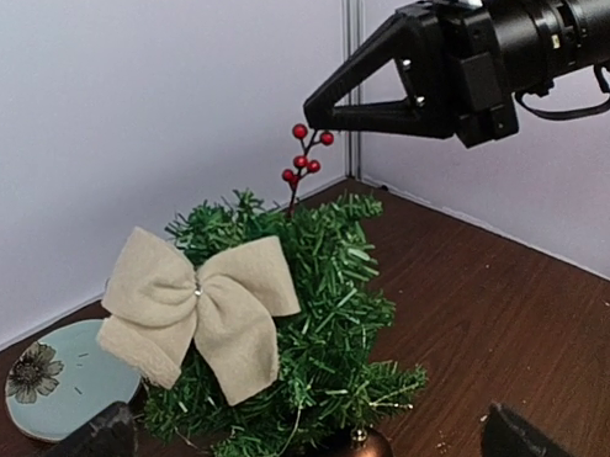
[request] If the beige felt bow slid straight toward the gripper, which way would it move across this image, right or left?
[reply] Right.
[request] Are both of these false from the camera's view: 'the beige felt bow is left of the gripper' and 'the gripper is right of the beige felt bow'?
[reply] No.
